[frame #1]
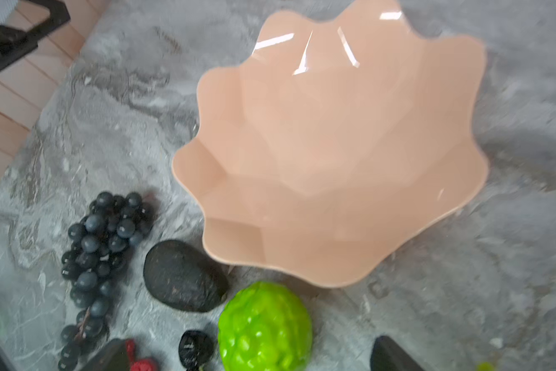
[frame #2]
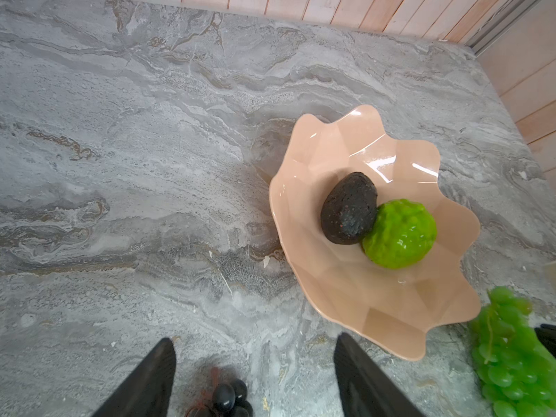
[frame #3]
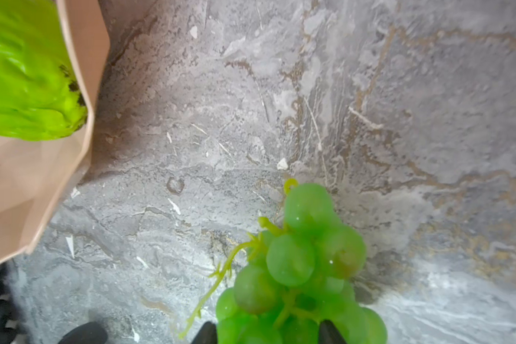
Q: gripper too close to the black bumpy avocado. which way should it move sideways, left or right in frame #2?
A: Left
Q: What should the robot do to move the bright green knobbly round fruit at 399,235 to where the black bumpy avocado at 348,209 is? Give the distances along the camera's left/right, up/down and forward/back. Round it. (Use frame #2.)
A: Left by 2 in, up by 1 in, forward by 0 in
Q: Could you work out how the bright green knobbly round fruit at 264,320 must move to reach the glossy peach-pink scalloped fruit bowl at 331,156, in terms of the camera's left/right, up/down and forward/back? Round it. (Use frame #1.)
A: Right by 3 in, up by 4 in, forward by 4 in
